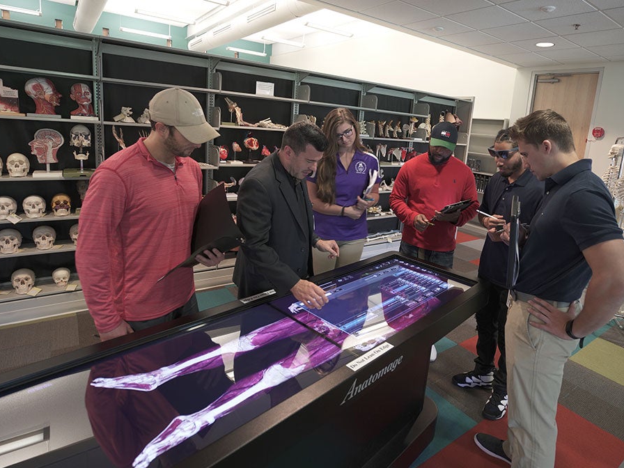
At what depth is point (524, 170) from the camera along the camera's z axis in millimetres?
2323

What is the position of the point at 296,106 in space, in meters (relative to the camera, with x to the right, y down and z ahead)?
(-0.17, -1.55, 5.07)

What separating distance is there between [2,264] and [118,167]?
121 inches

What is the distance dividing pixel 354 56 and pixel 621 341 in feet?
30.5

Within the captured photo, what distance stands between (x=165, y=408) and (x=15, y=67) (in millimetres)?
3422

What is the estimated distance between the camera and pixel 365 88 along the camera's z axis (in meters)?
5.69

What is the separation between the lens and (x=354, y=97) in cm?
575

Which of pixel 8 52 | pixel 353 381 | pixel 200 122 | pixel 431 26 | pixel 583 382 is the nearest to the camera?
pixel 353 381

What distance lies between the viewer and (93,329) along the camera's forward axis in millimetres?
3699

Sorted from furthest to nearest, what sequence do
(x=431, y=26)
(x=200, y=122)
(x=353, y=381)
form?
1. (x=431, y=26)
2. (x=200, y=122)
3. (x=353, y=381)

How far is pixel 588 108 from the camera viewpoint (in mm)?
5906

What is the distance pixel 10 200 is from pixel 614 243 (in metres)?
4.28

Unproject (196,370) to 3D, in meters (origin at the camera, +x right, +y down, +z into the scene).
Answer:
(-0.35, 0.42, 1.31)

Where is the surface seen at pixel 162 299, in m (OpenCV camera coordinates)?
(-0.64, 0.28, 1.88)

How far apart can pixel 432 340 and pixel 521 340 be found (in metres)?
0.42

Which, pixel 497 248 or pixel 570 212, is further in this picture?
pixel 497 248

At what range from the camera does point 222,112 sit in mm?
4757

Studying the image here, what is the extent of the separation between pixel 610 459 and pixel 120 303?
276 cm

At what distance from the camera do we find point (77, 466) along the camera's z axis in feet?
3.20

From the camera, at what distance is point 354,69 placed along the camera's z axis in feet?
35.6

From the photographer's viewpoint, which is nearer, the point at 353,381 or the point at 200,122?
the point at 353,381

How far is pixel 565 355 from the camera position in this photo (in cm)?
165
